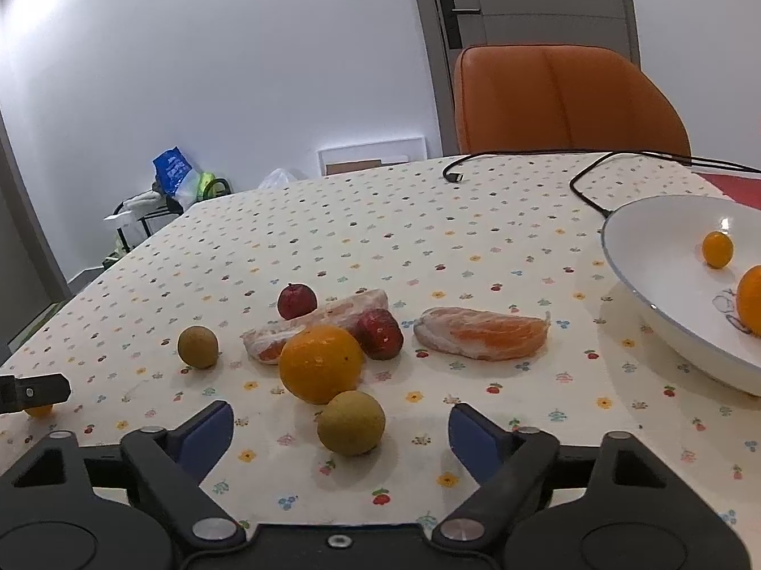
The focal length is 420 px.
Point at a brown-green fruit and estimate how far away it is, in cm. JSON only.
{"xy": [350, 422], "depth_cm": 15.9}
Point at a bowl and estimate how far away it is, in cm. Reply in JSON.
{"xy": [667, 284], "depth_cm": 20.1}
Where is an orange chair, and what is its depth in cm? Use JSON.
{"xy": [568, 100], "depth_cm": 58.0}
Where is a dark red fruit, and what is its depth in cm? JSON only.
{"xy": [381, 333], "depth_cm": 20.9}
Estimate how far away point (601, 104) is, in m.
0.564
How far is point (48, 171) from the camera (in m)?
2.064
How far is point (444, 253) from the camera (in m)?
0.298
